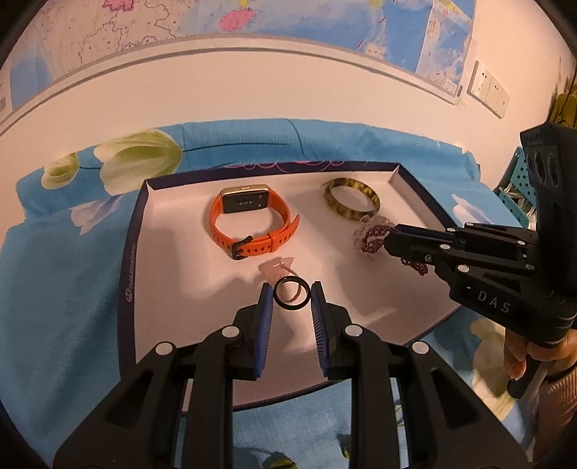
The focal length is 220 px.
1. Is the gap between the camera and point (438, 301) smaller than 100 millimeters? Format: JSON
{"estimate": false}
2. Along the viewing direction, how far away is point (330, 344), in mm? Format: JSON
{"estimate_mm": 75}
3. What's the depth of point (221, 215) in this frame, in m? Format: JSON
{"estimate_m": 0.191}
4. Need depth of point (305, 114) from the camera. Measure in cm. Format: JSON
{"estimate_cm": 27.2}
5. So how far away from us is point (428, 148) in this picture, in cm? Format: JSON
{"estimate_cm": 34.8}
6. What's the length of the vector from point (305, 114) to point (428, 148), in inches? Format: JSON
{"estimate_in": 10.2}
